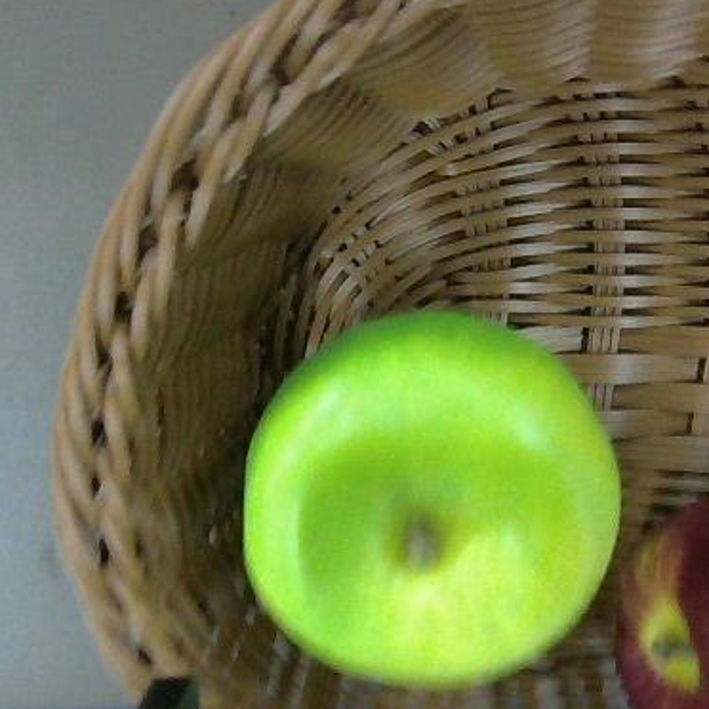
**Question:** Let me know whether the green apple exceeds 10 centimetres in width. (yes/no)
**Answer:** no

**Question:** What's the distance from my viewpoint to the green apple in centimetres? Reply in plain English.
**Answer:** I'd say 18.4 centimetres.

